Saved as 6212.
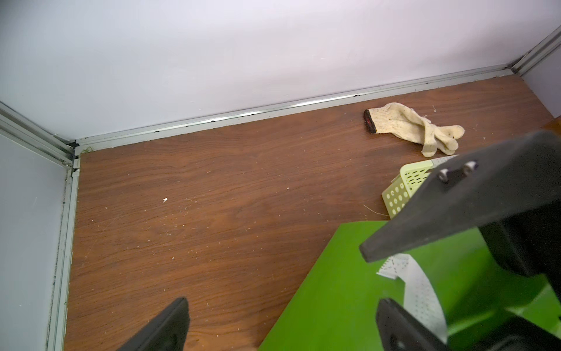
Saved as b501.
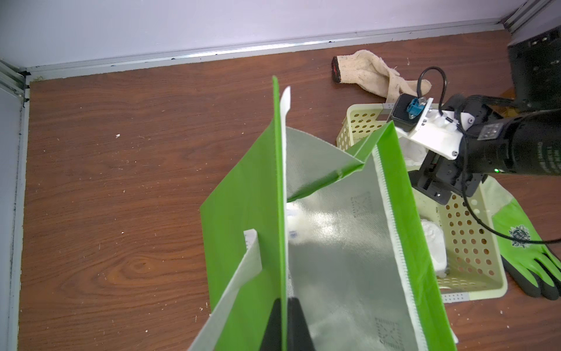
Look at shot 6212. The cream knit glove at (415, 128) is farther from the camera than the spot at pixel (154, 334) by 381 mm.
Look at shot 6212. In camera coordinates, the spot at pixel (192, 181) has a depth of 397 mm.
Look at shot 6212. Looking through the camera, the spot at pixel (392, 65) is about 463 mm away.
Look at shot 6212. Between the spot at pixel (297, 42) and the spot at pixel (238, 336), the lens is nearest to the spot at pixel (238, 336).
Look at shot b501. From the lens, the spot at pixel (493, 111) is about 243 mm away.
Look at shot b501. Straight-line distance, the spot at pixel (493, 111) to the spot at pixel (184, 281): 498 mm.
